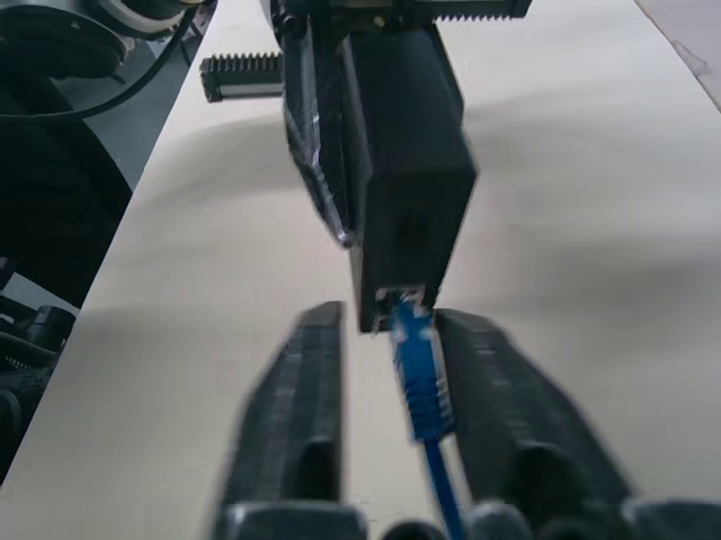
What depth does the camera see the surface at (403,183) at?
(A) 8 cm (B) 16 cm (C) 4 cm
(A) 8 cm
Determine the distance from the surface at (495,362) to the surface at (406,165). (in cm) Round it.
4 cm
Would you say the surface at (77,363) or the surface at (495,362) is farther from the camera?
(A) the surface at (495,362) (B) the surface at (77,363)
(B) the surface at (77,363)
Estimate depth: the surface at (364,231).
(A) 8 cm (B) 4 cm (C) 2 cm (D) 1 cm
(A) 8 cm
